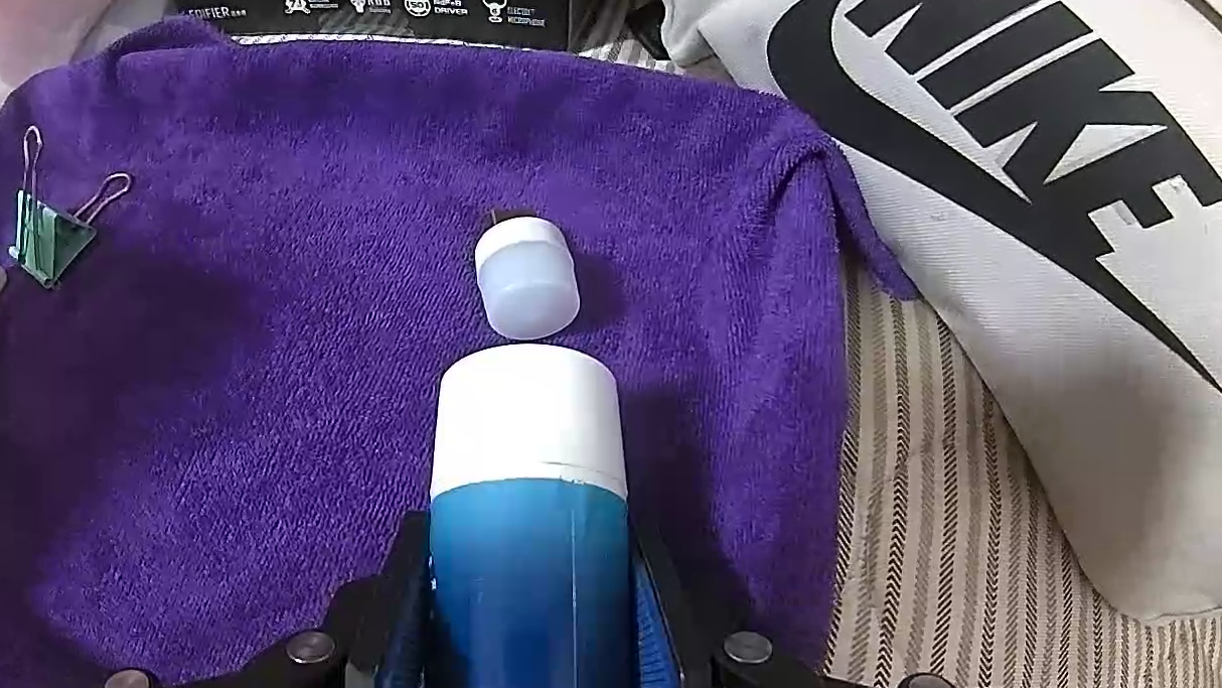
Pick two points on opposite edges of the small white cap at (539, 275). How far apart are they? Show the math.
Actual size ~ 2.3 cm
Edges: (478, 288), (574, 268)
Apparent size = sqrt((574 - 478)**2 + (288 - 268)**2) = 98 px
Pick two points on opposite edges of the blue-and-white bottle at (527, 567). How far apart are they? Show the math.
Actual size ~ 3.3 cm
Edges: (428, 568), (632, 566)
Apparent size = sqrt((632 - 428)**2 + (568 - 566)**2) = 204 px
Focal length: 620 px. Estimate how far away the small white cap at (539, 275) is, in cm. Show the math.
Distance from the camera = focal length * actual size / apparent size = 620 * 2.3 / 98 = 14.6 cm
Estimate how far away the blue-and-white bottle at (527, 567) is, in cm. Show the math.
Distance from the camera = focal length * actual size / apparent size = 620 * 3.3 / 204 = 10.0 cm
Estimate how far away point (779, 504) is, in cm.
10.3
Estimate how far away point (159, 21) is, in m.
0.197
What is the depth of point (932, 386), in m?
0.149
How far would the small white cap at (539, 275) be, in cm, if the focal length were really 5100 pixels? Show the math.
Distance from the camera = focal length * actual size / apparent size = 5100 * 2.3 / 98 = 119.7 cm
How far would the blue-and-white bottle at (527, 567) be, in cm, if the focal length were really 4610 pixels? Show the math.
Distance from the camera = focal length * actual size / apparent size = 4610 * 3.3 / 204 = 74.6 cm
